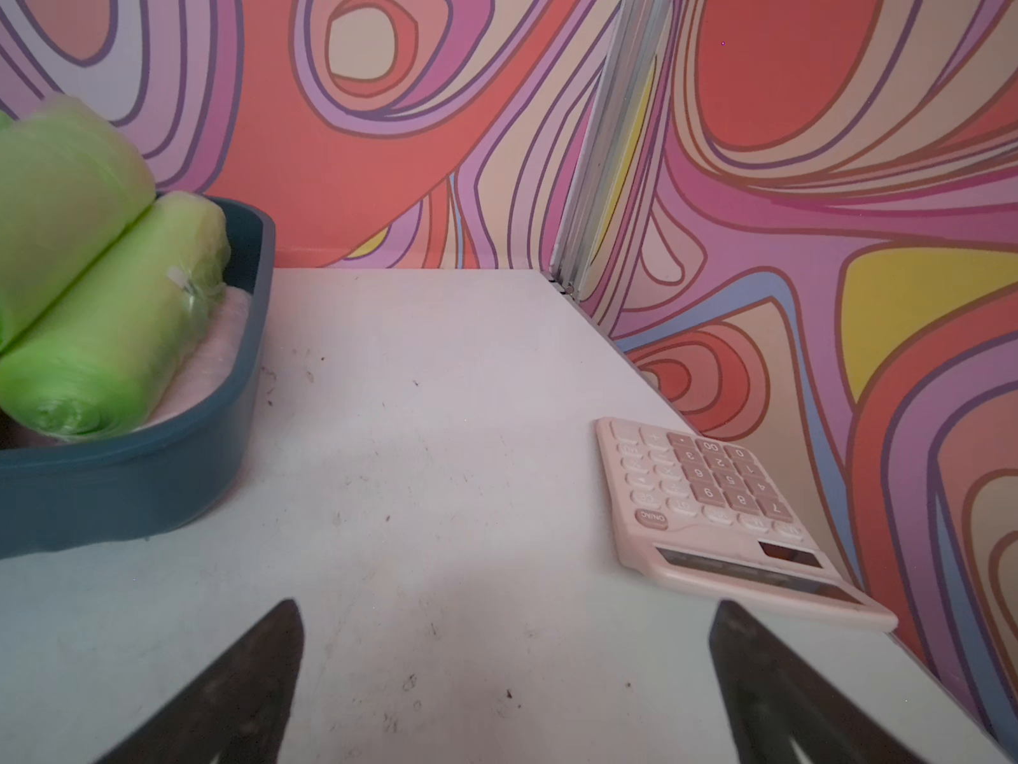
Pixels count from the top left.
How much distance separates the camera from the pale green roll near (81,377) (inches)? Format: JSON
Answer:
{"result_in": 6.3}
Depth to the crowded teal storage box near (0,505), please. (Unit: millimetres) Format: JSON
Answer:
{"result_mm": 146}
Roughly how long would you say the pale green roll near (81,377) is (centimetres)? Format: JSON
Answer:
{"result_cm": 13.6}
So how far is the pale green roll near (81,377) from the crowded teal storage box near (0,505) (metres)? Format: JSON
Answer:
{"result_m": 0.045}
